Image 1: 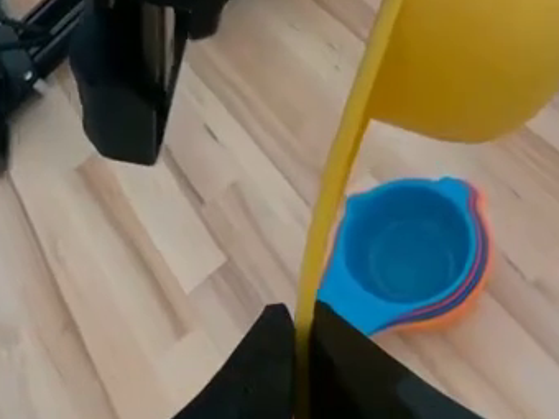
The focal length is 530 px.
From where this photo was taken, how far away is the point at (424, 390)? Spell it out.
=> Seven centimetres
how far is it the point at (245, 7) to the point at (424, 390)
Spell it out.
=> Forty-six centimetres
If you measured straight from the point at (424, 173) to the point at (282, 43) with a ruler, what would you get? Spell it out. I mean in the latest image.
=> Seventeen centimetres
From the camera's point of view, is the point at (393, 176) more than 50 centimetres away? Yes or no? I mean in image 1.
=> No
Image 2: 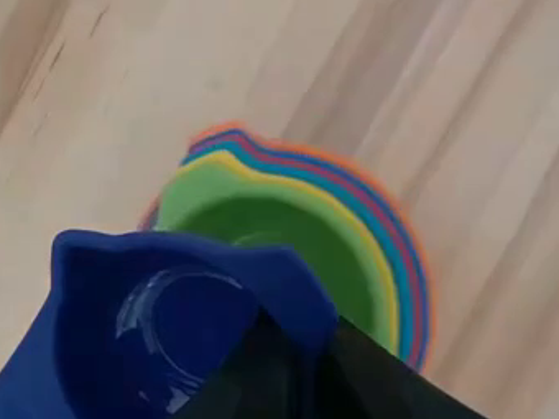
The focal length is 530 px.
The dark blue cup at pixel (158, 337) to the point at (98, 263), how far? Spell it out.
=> Two centimetres
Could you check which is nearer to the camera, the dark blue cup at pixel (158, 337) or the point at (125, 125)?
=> The dark blue cup at pixel (158, 337)
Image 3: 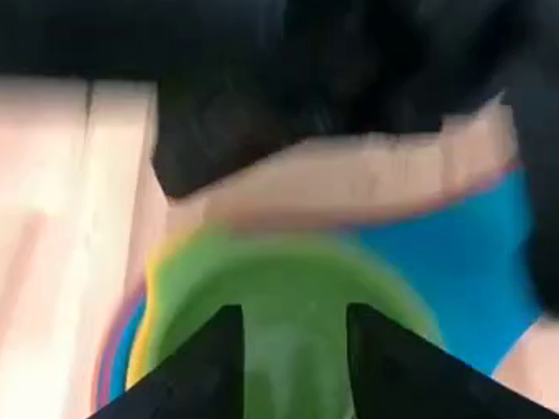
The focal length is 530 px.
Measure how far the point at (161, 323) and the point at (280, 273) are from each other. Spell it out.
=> Three centimetres
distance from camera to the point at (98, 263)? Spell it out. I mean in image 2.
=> Ten centimetres
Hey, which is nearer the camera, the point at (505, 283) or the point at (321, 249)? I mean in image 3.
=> The point at (321, 249)
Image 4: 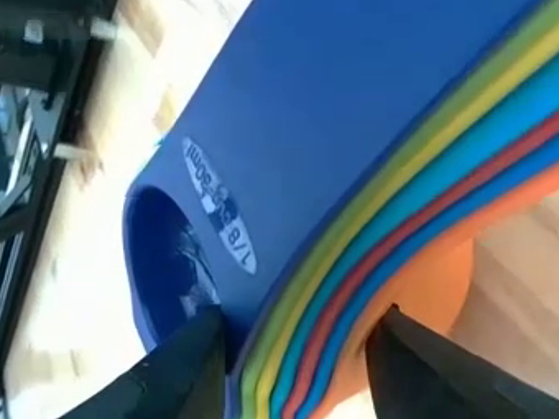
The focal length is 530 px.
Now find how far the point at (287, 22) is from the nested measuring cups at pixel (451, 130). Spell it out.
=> Three centimetres
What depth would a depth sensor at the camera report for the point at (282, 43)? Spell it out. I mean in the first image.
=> Forty-five centimetres
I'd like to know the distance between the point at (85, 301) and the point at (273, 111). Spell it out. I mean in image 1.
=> Twenty-two centimetres
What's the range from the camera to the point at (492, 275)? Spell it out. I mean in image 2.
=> Eighteen centimetres
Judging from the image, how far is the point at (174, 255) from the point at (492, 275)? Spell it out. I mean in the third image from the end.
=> Twelve centimetres
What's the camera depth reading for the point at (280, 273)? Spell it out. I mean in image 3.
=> Twelve centimetres
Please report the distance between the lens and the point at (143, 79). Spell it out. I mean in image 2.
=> Twenty-one centimetres
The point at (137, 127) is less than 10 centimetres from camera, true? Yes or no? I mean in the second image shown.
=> No
